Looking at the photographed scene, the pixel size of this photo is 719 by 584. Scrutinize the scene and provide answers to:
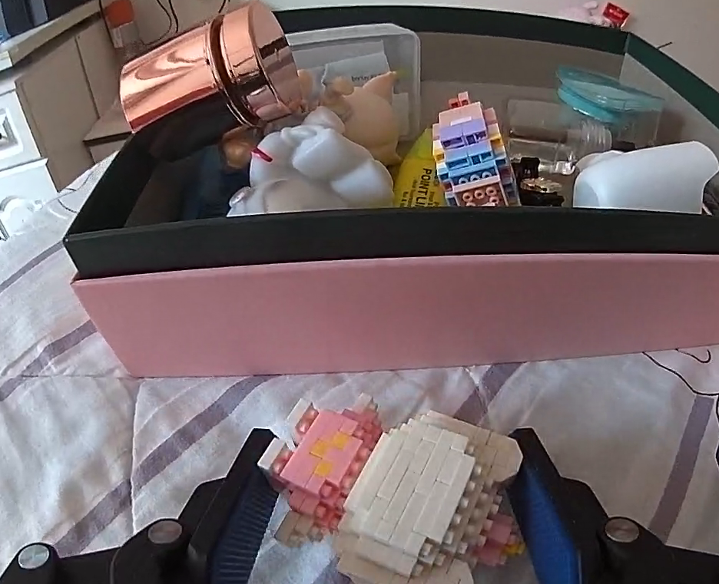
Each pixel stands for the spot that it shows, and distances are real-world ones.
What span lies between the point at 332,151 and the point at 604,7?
4.594 ft

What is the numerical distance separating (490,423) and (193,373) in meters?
0.093

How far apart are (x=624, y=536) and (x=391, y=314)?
0.263ft

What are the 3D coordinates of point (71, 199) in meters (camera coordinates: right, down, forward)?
(-0.160, -0.053, 0.223)

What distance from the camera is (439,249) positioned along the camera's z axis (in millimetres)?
112

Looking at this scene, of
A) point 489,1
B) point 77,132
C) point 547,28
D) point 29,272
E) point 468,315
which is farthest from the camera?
point 489,1

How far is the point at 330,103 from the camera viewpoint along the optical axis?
0.553 feet

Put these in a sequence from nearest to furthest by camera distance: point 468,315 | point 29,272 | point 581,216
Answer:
1. point 581,216
2. point 468,315
3. point 29,272

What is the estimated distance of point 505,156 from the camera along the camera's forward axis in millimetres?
140

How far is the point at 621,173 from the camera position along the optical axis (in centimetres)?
13.8

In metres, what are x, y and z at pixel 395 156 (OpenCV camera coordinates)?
(0.015, -0.058, 0.195)

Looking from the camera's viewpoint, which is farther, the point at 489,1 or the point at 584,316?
the point at 489,1

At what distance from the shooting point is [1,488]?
11.0cm

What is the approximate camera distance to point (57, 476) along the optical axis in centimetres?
11.6

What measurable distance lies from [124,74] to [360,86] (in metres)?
0.095

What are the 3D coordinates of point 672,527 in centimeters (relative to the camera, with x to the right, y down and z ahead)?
(8.8, 6.6, 10.0)

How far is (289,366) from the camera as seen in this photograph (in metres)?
0.141

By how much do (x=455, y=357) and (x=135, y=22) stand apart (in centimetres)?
133.2

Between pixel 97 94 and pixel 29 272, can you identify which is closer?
pixel 29 272

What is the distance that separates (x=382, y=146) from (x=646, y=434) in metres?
0.142

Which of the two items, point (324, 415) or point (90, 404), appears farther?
point (90, 404)

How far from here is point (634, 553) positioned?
6.2 centimetres

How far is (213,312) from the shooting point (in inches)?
4.87
